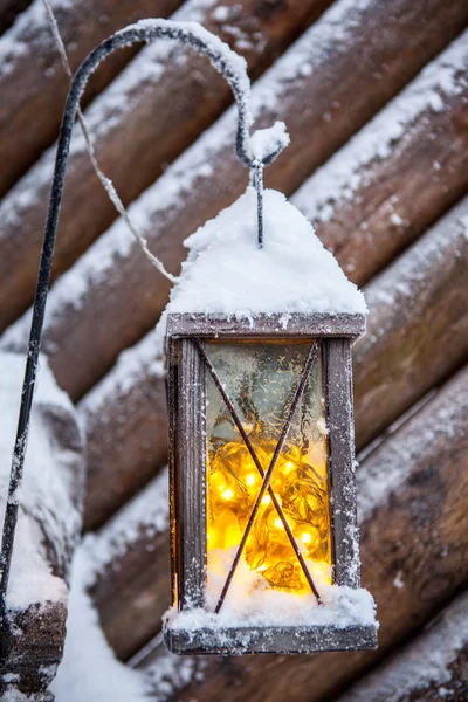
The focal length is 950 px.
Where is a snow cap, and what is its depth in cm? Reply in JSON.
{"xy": [261, 270], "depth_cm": 67.7}
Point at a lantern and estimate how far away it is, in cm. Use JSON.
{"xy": [265, 440], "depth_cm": 67.1}
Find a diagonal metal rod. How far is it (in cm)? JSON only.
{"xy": [270, 470], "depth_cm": 65.6}
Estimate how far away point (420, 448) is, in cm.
98.4
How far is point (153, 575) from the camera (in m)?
0.979
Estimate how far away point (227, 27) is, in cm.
101.1
